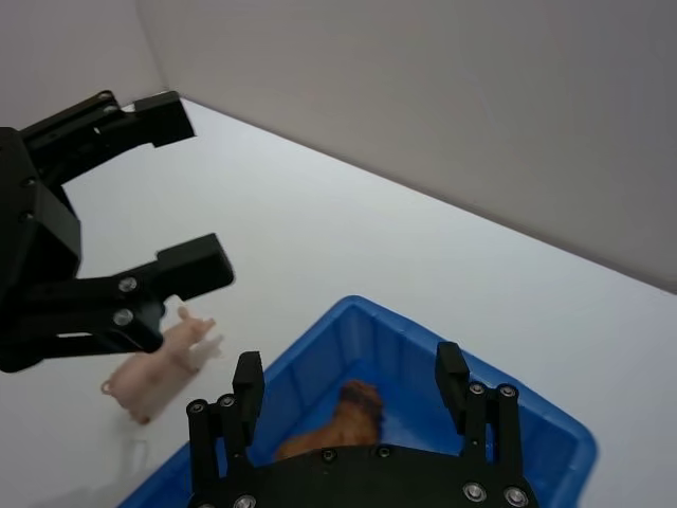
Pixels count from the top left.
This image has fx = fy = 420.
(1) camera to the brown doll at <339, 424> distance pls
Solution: 27.6 centimeters
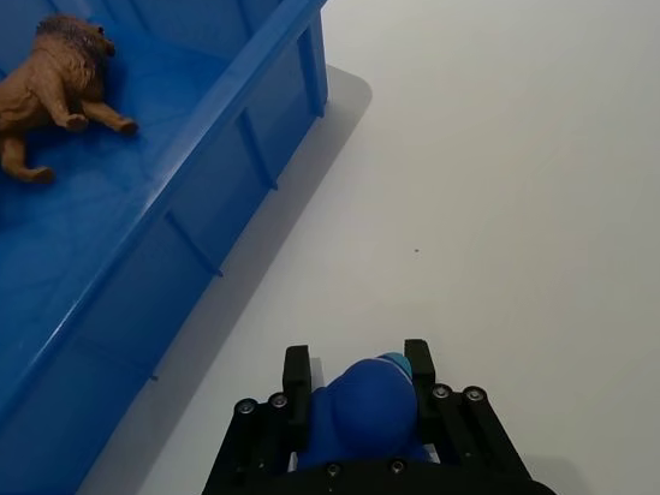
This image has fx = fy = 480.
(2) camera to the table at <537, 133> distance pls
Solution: 22.4 centimeters
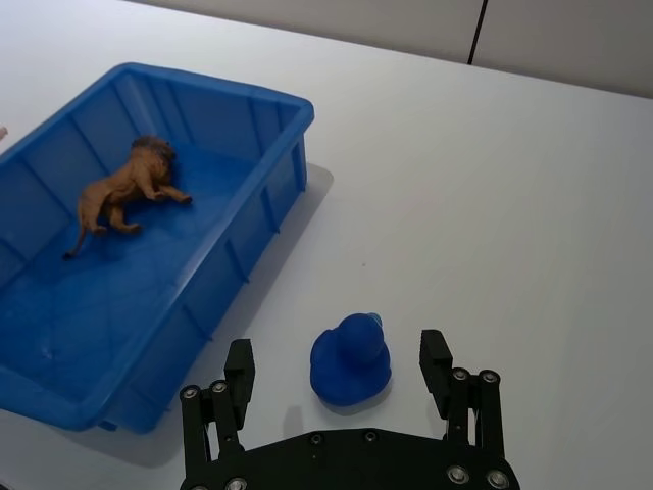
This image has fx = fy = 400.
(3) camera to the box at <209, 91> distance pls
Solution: 30.6 centimeters
